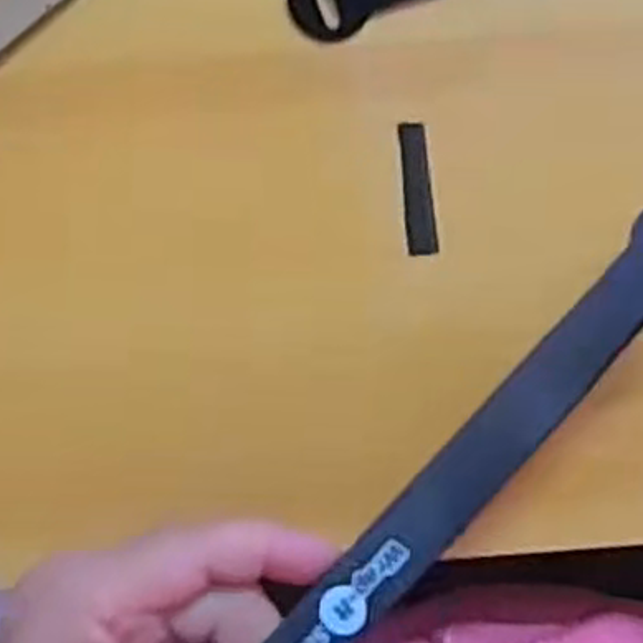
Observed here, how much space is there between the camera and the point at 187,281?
20.81 inches

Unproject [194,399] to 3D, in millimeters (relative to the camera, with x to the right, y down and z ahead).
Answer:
(-61, 37, 538)

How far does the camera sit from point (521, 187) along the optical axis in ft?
1.83

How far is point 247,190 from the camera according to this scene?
0.53 meters

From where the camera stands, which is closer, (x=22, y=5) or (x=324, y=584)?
(x=324, y=584)

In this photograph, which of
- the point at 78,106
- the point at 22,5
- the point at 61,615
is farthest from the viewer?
the point at 78,106

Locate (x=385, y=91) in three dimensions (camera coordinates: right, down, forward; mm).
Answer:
(31, -112, 538)

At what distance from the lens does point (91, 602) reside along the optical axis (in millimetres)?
297

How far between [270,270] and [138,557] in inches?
10.41

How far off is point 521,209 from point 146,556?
0.32 metres

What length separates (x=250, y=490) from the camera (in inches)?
21.81

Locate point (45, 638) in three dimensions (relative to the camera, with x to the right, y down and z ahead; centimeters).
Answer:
(-7.1, 8.1, 29.3)

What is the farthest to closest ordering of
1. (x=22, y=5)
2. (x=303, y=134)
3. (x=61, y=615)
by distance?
(x=303, y=134) > (x=22, y=5) > (x=61, y=615)

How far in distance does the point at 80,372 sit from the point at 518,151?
0.776ft

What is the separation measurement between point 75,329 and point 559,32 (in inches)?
10.46

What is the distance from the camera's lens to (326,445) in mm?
572

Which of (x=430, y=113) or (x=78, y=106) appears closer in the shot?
(x=78, y=106)

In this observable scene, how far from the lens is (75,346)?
499 millimetres

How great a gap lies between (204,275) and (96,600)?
0.25m

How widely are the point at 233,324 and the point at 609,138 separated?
0.21 m

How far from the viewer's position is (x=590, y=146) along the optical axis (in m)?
0.55

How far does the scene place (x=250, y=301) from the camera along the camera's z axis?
0.55 meters

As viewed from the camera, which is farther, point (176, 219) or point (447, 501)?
point (176, 219)
